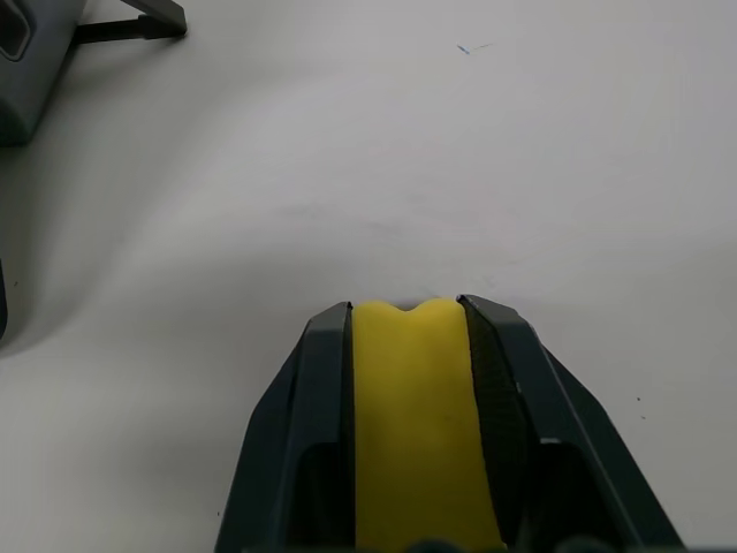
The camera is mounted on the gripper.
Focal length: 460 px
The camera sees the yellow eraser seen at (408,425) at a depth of 8.3 cm.
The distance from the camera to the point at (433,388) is 8.7 cm.
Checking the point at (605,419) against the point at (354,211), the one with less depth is the point at (605,419).
